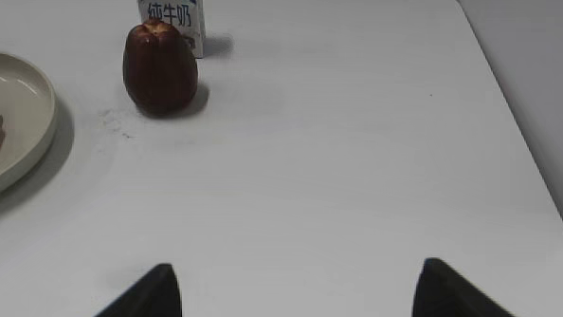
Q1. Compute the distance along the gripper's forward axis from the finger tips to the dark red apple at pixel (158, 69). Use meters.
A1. Roughly 0.337 m.

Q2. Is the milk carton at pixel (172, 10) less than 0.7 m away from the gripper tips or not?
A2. Yes.

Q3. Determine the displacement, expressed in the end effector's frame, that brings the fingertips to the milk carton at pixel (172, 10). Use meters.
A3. 0.122 m left, then 0.054 m up, then 0.417 m forward.

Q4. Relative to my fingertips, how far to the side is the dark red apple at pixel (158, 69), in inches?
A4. 4.8 in left.

